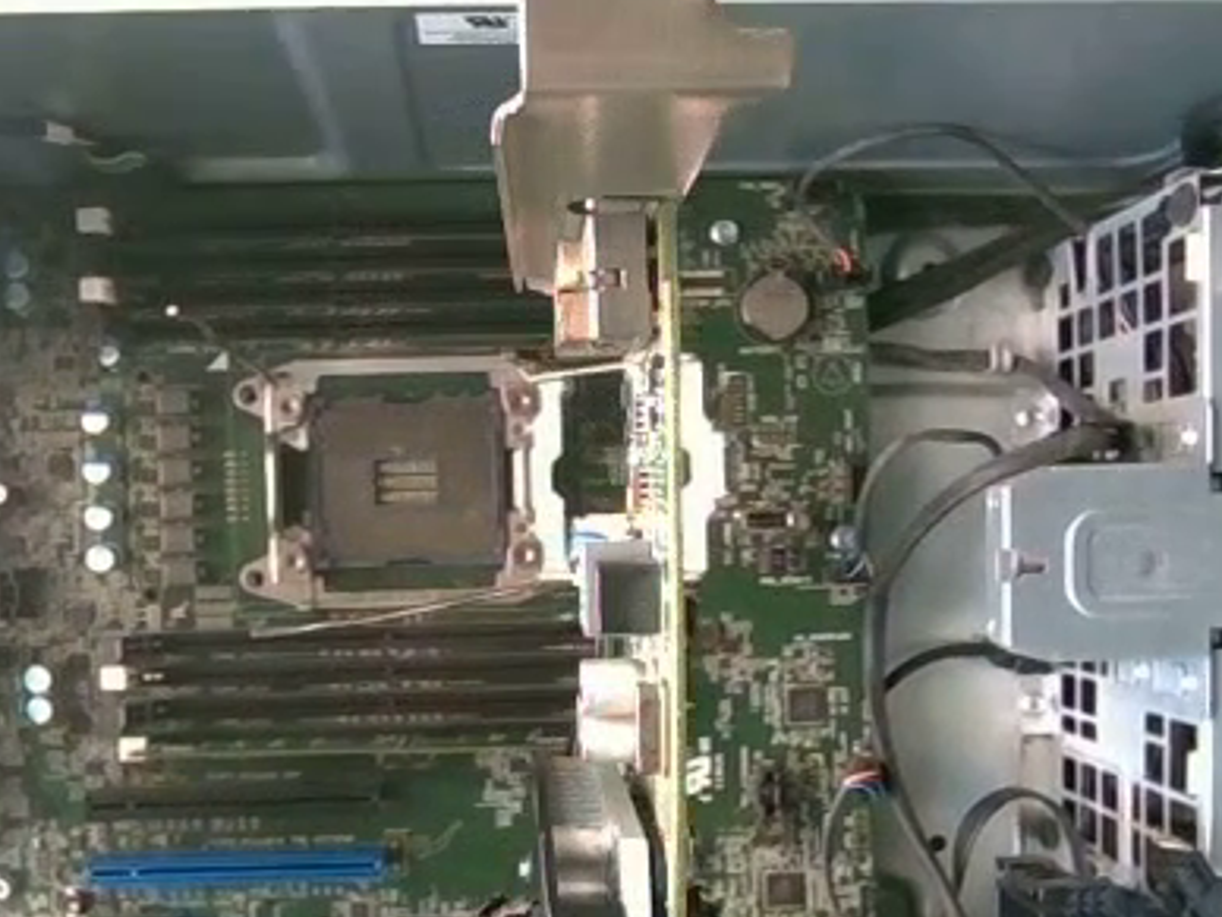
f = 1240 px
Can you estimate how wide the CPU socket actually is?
Edge to edge, the CPU socket spans 8.5 centimeters.
